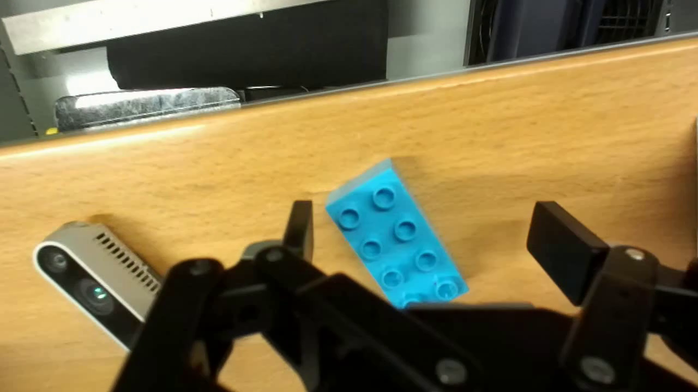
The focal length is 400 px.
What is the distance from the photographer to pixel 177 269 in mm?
105

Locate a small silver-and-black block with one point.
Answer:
[93,283]

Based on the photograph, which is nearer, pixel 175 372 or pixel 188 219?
pixel 175 372

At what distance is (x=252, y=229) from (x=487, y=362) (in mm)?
140

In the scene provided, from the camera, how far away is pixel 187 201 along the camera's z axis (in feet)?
0.63

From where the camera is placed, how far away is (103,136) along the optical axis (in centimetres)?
18.9

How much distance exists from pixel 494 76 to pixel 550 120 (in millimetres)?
31

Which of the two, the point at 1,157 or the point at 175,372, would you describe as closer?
the point at 175,372

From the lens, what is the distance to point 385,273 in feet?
0.58

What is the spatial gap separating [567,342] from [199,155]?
162 mm

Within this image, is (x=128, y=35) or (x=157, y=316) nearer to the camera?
(x=157, y=316)

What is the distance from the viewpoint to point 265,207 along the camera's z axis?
192 mm

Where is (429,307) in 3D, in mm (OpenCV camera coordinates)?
(18, 26, 94)

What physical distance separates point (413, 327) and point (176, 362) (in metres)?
0.04

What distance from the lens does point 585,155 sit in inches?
6.81

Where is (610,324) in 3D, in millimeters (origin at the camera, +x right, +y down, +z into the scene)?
(52, 26, 80)

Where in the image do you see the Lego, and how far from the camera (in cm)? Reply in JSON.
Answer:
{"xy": [395, 240], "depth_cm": 17.5}

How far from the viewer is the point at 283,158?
183mm

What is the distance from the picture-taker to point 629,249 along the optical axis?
0.12m
